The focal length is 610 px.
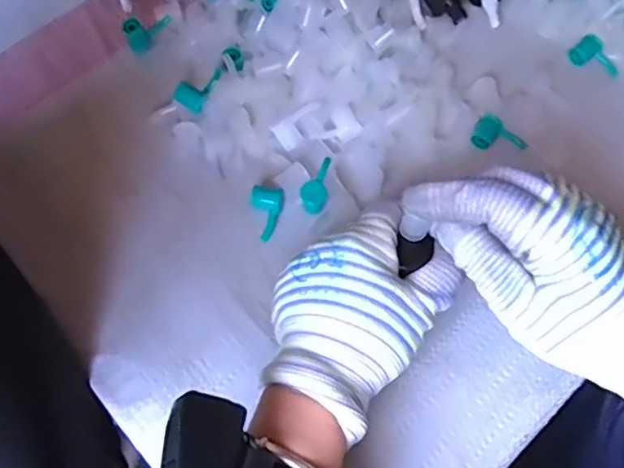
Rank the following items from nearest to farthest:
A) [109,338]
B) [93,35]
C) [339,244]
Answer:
[339,244] < [109,338] < [93,35]

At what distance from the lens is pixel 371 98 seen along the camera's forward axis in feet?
1.45

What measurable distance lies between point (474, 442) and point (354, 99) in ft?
0.79

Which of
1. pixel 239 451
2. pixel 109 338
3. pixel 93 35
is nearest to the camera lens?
pixel 239 451

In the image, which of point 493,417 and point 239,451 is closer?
point 239,451

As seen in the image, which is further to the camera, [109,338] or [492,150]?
[492,150]

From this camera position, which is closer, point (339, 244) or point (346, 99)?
point (339, 244)

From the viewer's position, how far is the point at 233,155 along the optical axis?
0.43 metres

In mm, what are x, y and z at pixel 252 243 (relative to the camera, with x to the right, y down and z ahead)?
(-39, 6, 400)

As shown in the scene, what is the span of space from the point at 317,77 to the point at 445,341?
204mm

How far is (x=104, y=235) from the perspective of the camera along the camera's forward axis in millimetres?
394

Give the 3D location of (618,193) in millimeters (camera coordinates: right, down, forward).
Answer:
(212, -28, 429)

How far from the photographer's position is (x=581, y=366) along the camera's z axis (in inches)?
12.09

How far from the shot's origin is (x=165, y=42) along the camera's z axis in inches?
18.28

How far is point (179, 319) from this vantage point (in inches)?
14.89

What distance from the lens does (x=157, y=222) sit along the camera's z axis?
404 mm

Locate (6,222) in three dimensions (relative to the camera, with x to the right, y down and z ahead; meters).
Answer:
(-0.190, -0.007, 0.378)

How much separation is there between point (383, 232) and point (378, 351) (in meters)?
0.06

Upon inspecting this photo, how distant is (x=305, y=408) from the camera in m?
0.30

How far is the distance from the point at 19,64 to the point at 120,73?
7.9cm

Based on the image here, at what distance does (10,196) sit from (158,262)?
0.10m

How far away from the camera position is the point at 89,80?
17.73 inches

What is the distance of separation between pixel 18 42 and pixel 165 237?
21.4 centimetres
